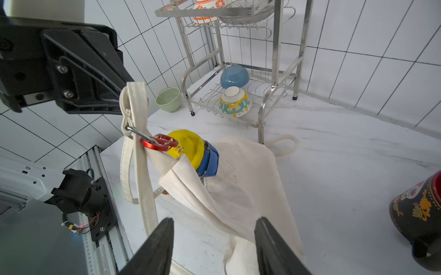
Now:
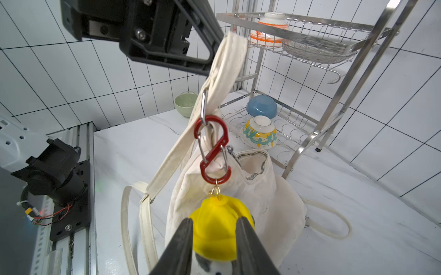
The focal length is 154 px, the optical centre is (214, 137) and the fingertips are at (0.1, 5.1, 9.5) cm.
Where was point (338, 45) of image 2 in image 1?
[245, 9]
